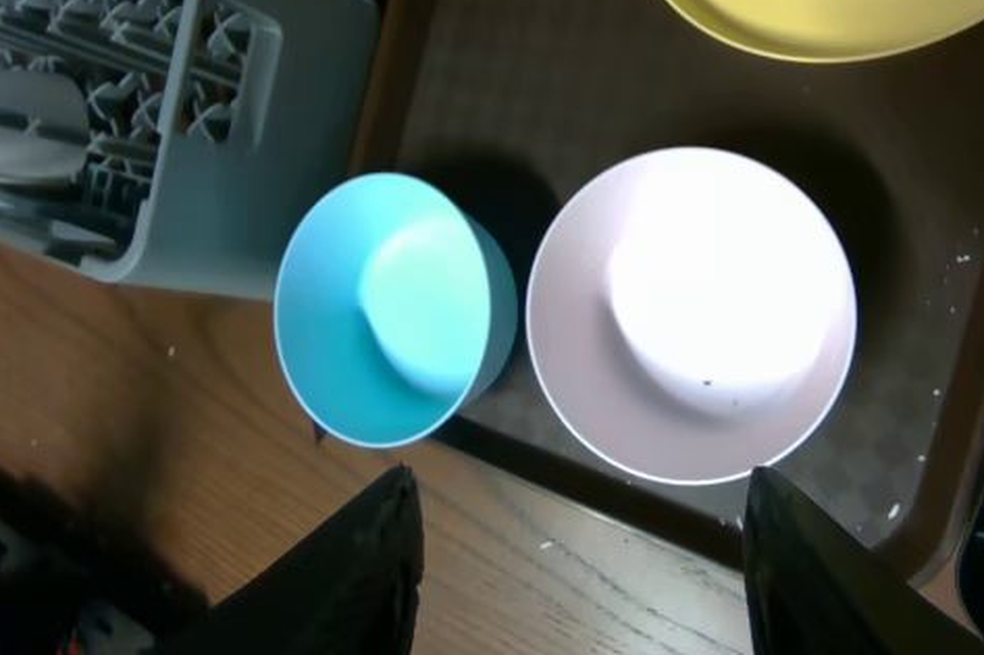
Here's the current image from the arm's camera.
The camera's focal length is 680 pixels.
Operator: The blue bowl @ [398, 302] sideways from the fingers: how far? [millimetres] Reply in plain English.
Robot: Laterally, the blue bowl @ [398, 302] lies away from the gripper tips by 92mm left.
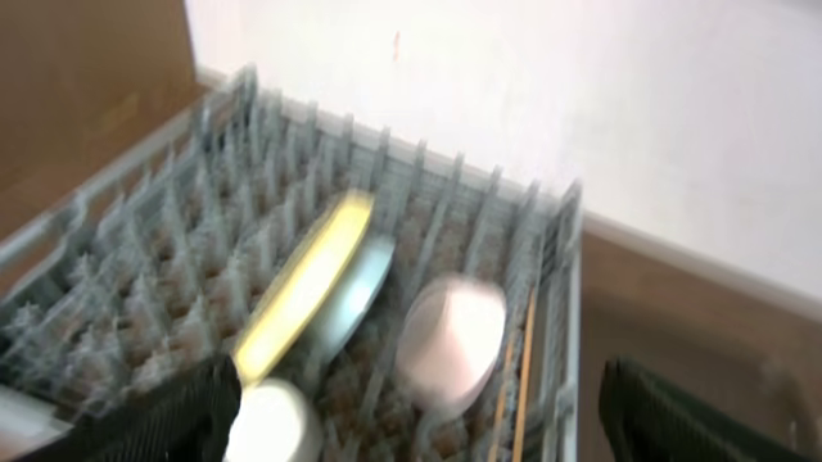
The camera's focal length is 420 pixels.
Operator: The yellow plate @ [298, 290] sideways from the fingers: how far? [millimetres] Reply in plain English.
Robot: Laterally, the yellow plate lies away from the gripper tips by 79mm left.
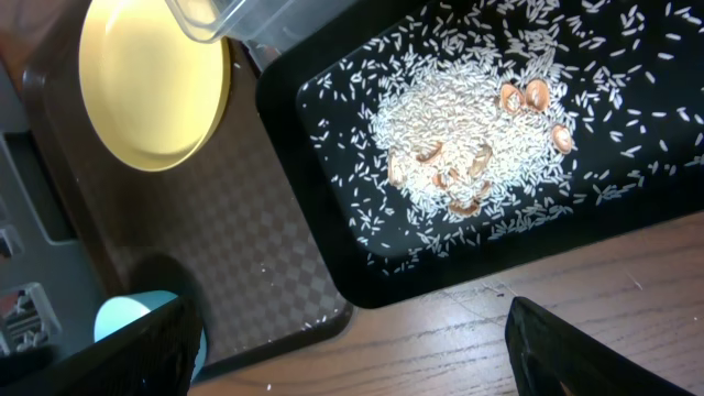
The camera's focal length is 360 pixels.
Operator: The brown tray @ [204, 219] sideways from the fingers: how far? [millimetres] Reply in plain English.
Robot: Laterally, the brown tray lies away from the gripper tips by 142mm left.
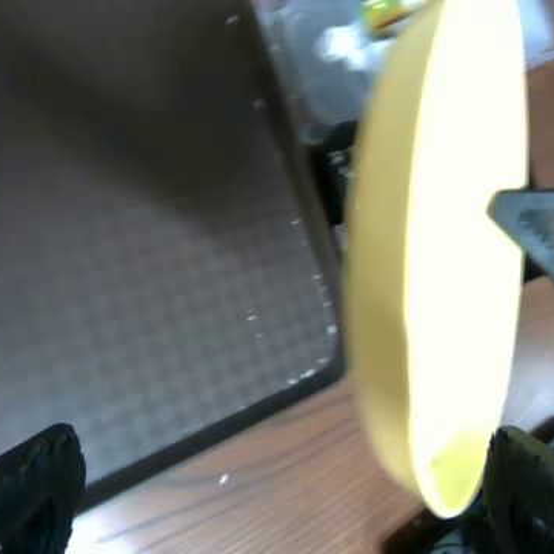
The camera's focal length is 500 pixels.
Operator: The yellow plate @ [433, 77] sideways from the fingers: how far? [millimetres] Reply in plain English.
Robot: Laterally, the yellow plate lies away from the gripper tips by 41mm right.
